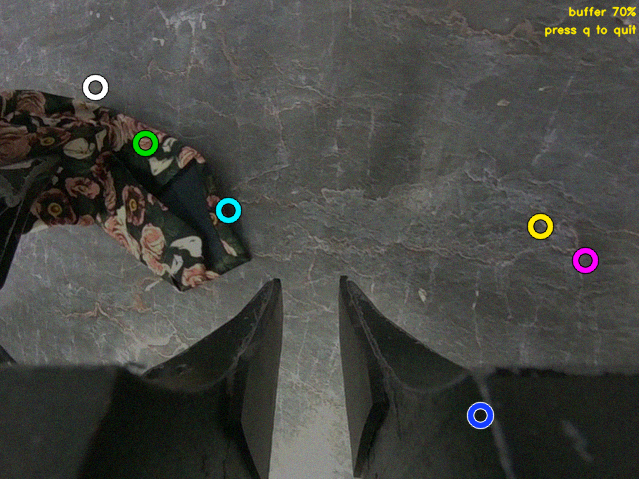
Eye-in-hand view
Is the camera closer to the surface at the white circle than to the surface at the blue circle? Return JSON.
{"value": false}

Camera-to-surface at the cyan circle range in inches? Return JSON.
{"value_in": 8.5}

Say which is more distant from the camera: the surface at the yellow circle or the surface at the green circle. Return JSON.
{"value": "surface at the green circle"}

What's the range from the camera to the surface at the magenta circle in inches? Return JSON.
{"value_in": 5.4}

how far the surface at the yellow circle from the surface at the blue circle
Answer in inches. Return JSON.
{"value_in": 5.0}

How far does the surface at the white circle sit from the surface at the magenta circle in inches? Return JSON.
{"value_in": 10.8}

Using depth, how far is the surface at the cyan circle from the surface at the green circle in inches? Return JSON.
{"value_in": 2.4}

